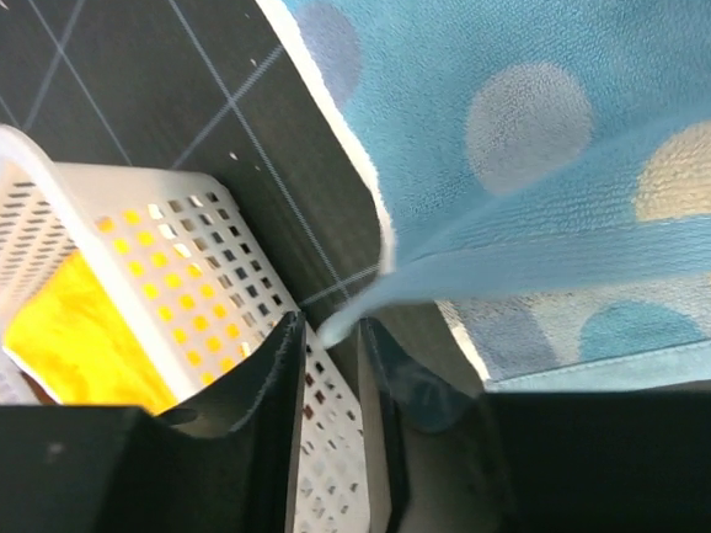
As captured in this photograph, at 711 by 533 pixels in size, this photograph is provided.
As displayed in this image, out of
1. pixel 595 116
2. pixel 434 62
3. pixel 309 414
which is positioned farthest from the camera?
pixel 309 414

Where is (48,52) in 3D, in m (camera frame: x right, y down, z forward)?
(-0.202, -0.141, 0.310)

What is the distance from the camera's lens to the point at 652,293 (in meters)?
0.17

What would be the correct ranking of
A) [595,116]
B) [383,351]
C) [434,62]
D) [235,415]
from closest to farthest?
1. [235,415]
2. [383,351]
3. [595,116]
4. [434,62]

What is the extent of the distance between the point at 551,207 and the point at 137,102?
240 mm

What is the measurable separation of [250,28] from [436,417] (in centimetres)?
20.8

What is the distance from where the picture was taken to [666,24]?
144 mm

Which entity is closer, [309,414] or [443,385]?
[443,385]

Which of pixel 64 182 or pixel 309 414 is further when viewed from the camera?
pixel 309 414

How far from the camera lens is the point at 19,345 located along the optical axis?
35.7 centimetres

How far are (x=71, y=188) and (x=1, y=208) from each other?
6.6 centimetres

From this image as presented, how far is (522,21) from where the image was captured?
16.3cm

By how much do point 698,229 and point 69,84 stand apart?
353 mm

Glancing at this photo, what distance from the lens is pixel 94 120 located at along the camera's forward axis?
1.022 ft

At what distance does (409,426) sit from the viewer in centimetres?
6.3

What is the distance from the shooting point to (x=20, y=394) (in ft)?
1.20

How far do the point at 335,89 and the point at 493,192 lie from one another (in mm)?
80

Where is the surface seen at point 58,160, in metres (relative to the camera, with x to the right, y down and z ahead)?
(-0.223, -0.079, 0.354)

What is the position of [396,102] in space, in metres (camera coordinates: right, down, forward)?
(0.017, -0.066, 0.197)

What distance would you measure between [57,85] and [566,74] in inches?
12.60

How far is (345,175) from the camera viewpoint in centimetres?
22.4

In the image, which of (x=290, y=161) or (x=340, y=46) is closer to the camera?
(x=340, y=46)

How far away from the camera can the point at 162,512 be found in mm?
39
